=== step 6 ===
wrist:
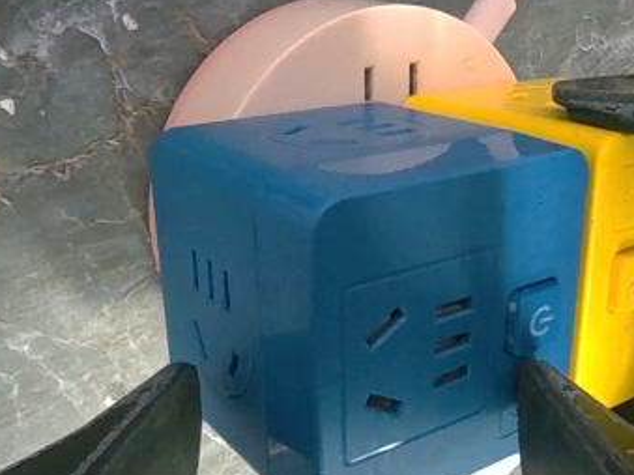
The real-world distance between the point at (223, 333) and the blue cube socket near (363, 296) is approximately 0.030 m.
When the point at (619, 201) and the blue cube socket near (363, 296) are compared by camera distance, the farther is the point at (619, 201).
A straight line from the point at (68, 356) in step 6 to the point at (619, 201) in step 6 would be 0.128 m long.
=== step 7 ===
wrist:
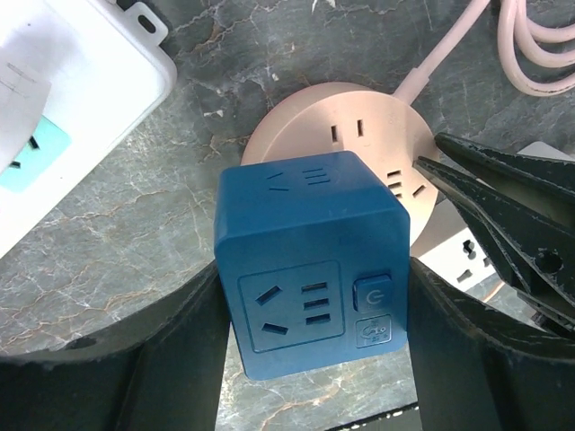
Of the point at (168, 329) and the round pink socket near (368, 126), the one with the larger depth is the round pink socket near (368, 126).
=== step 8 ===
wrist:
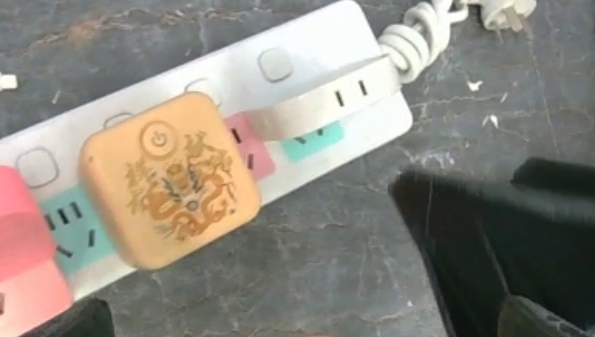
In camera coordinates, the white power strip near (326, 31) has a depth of 0.358 m.
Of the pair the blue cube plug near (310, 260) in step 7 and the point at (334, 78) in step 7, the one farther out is the point at (334, 78) in step 7.
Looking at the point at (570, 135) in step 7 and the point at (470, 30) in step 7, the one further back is the point at (570, 135) in step 7.
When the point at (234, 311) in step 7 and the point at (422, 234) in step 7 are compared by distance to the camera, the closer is the point at (234, 311) in step 7.
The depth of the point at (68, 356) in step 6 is 0.192 m.
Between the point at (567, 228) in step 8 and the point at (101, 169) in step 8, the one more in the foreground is the point at (567, 228) in step 8.
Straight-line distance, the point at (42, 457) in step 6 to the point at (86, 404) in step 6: 0.102 m.
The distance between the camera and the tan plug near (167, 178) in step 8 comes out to 0.258 m.
